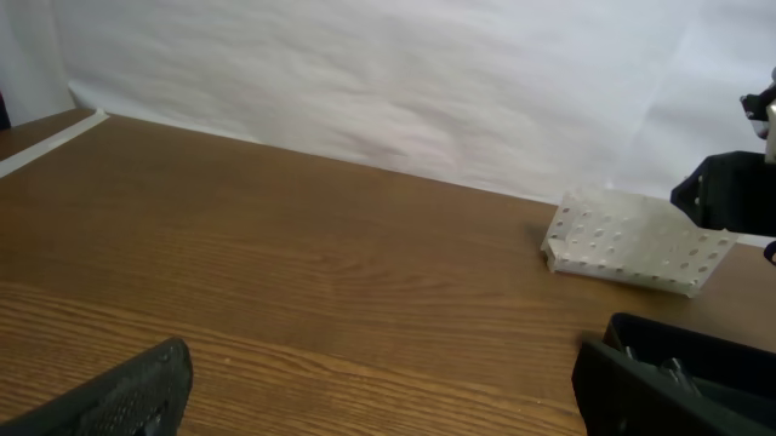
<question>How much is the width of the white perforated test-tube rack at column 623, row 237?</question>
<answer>10.2 cm</answer>
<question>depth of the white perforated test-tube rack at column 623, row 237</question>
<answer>44.0 cm</answer>
